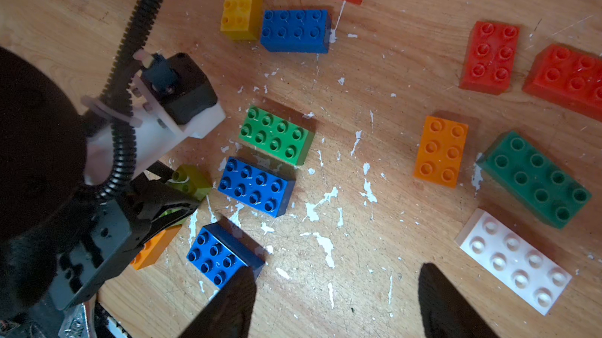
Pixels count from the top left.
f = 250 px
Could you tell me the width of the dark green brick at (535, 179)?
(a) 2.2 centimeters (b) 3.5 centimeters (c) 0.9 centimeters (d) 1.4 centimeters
b

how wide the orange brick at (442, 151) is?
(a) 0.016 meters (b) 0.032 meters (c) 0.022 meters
b

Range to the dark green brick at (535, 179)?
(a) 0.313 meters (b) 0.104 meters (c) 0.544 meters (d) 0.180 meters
d

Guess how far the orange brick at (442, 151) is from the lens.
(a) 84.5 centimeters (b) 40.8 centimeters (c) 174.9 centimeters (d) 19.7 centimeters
d

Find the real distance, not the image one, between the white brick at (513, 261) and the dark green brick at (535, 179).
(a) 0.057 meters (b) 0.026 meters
a

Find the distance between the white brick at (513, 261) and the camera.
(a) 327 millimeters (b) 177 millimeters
b

